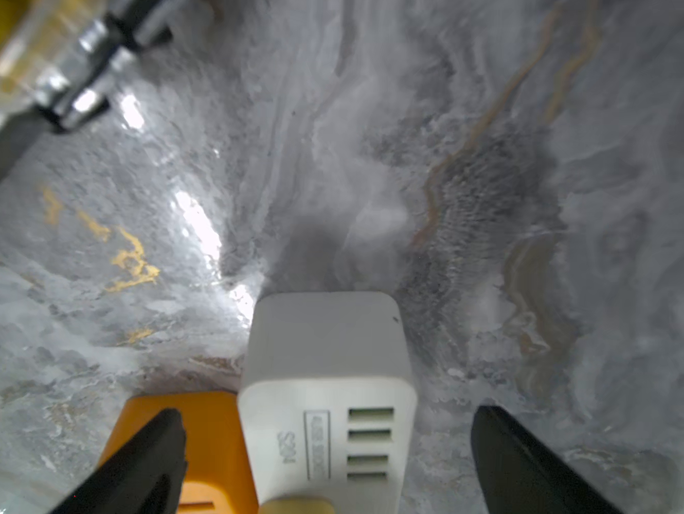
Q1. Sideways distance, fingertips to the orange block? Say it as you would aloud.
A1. Left by thirty-eight millimetres

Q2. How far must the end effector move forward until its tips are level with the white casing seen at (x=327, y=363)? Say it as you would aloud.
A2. Five millimetres

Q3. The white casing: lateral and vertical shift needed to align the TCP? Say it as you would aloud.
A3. Left by one millimetre / up by eighteen millimetres

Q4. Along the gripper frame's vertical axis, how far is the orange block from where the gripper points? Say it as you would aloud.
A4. Down by thirty-eight millimetres

